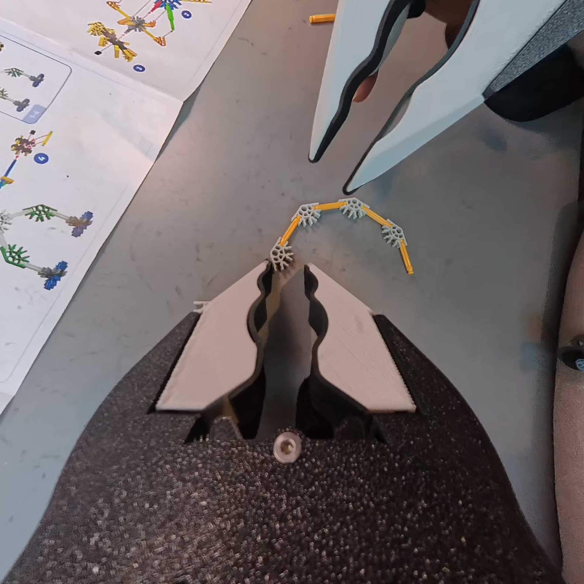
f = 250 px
Measure the straight-line distance from the spot at x=502, y=150 to the spot at x=176, y=179. In m, please.
Answer:
0.271 m
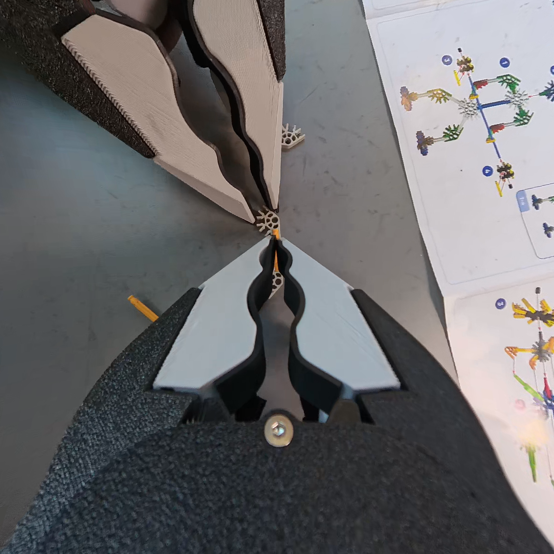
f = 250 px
Measure the straight-line distance from the spot at x=38, y=95 to the spot at x=27, y=410. In m, please.
Answer:
0.195 m
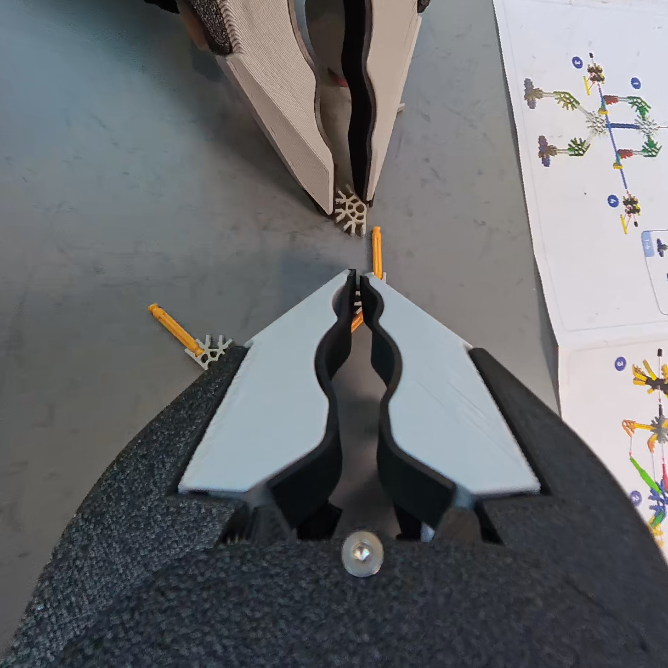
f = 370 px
Measure the straight-line distance from the spot at x=535, y=313 to the spot at x=408, y=401. In m, please.
Answer:
0.120 m
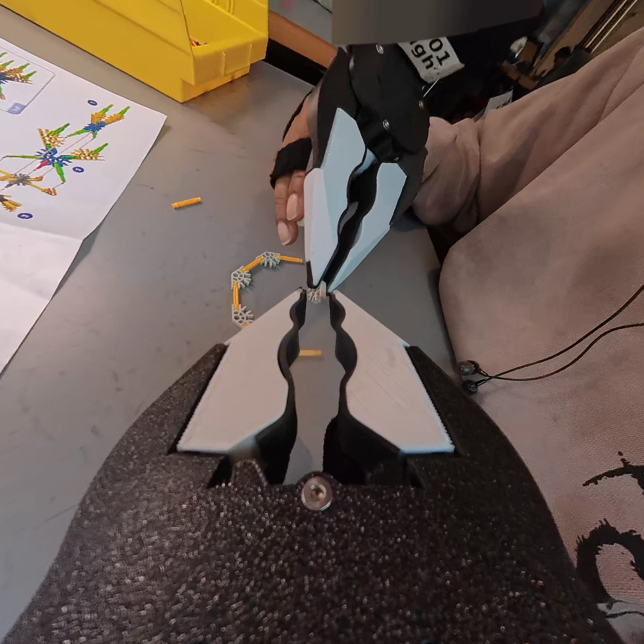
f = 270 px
Measure the straight-line distance from the spot at x=579, y=327 to the spot at x=112, y=154. In m, please.
Answer:
0.391 m
